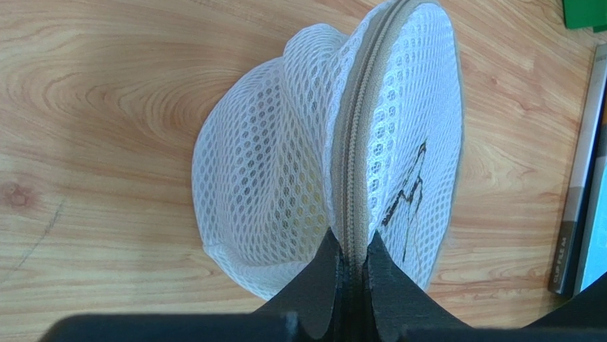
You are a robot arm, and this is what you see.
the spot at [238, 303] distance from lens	26.2 cm
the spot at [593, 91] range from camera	48.8 cm
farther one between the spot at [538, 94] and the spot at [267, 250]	the spot at [538, 94]
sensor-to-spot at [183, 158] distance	24.2 cm
